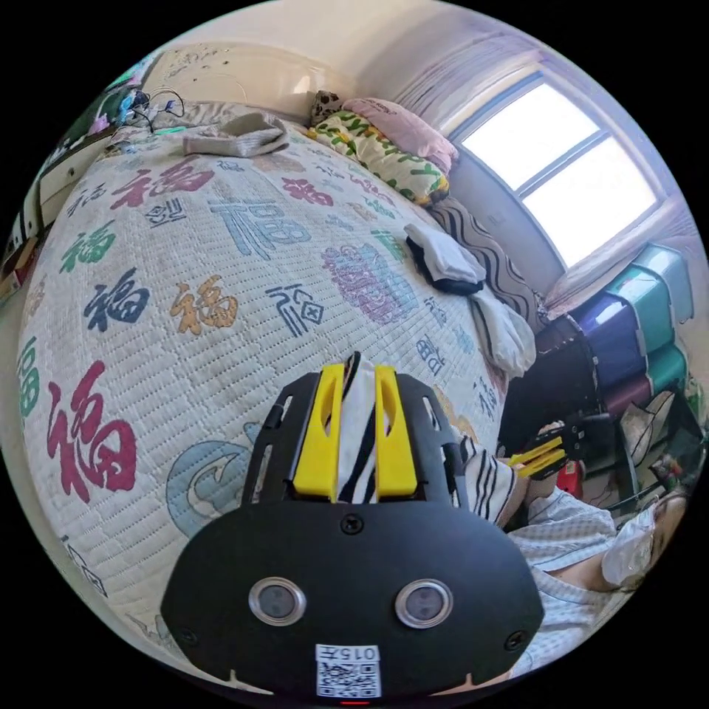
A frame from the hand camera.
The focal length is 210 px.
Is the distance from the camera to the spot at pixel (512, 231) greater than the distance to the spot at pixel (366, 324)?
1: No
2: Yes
2: Yes
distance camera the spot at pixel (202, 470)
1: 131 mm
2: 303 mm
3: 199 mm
1: 131 mm
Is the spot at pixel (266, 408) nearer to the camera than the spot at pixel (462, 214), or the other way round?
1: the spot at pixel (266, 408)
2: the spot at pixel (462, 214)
1: the spot at pixel (266, 408)
